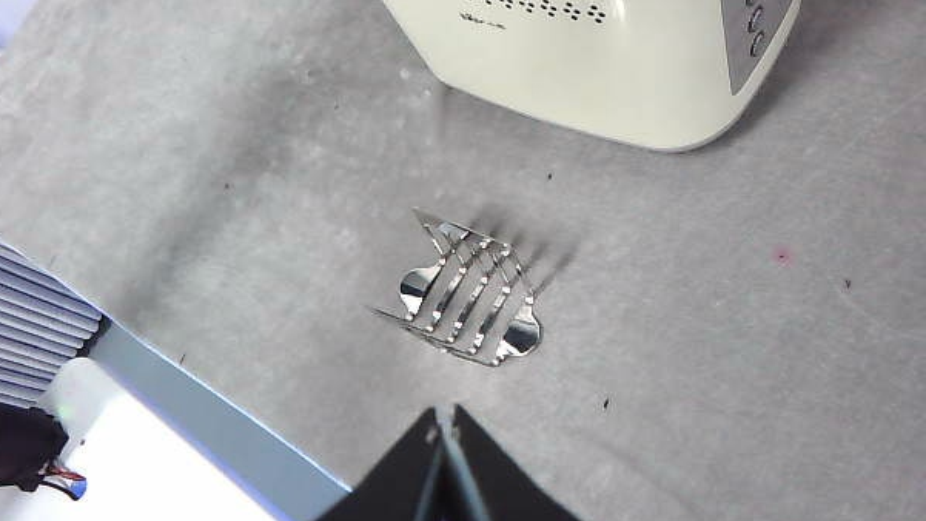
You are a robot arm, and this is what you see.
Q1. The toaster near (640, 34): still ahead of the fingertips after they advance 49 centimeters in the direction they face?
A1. nope

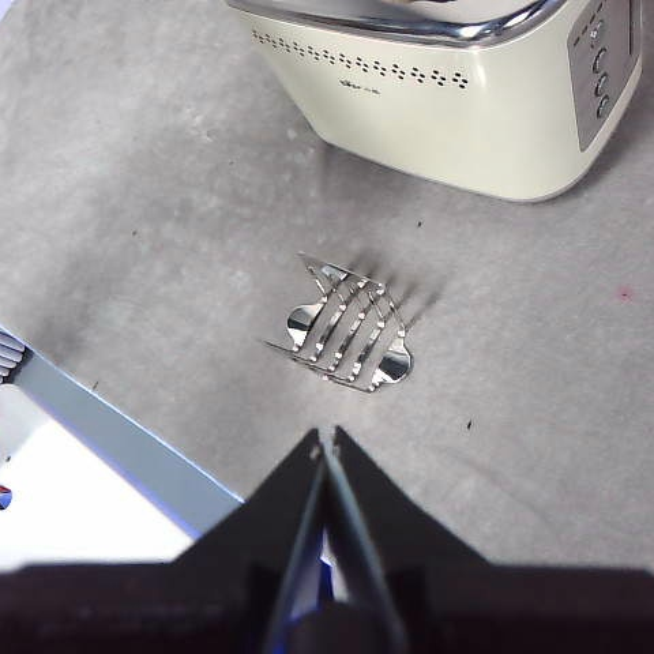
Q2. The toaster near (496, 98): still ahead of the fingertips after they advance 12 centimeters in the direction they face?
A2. yep

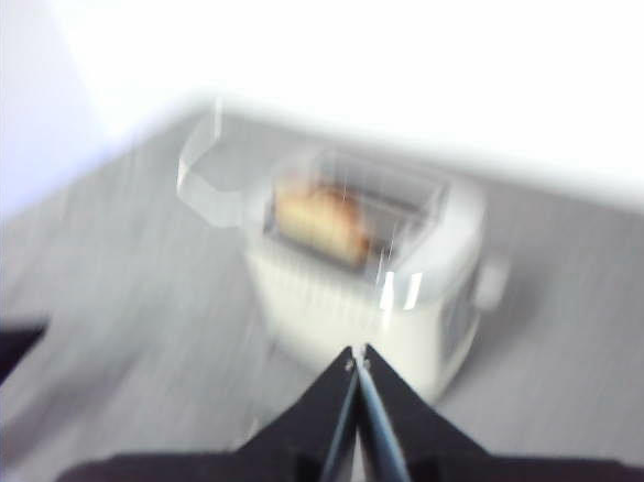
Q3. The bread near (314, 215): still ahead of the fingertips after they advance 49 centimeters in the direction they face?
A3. nope

